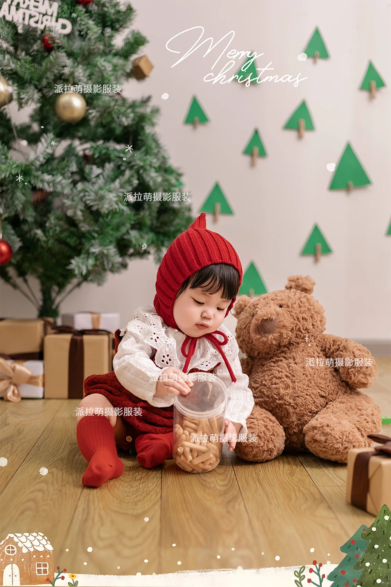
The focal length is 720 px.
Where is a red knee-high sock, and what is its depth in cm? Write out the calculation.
Pixel: (98, 450)
Edges: (92, 415), (104, 482)
Size in pixels = √((104 − 92)² + (482 − 415)²) = 68 px
Real size ≈ 11.5 cm
Depth = focal length × real size / size in pixels = 720 × 11.5 / 68 = 121.8 cm
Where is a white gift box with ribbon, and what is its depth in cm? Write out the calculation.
Pixel: (92, 320)
Edges: (61, 319), (119, 321)
Size in pixels = √((119 − 61)² + (321 − 319)²) = 58 px
Real size ≈ 14.1 cm
Depth = focal length × real size / size in pixels = 720 × 14.1 / 58 = 175.0 cm
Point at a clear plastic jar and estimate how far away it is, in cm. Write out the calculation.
Pixel: (199, 424)
Edges: (193, 472), (206, 374)
Size in pixels = √((206 − 193)² + (472 − 374)²) = 99 px
Real size ≈ 16.9 cm
Depth = focal length × real size / size in pixels = 720 × 16.9 / 99 = 122.9 cm
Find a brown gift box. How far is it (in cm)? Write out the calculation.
Pixel: (75, 360)
Edges: (44, 391), (108, 330)
Size in pixels = √((108 − 44)² + (391 − 330)²) = 88 px
Real size ≈ 20.1 cm
Depth = focal length × real size / size in pixels = 720 × 20.1 / 88 = 164.5 cm
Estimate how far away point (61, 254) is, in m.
1.677
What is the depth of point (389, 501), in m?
1.078
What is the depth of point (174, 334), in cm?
129.5
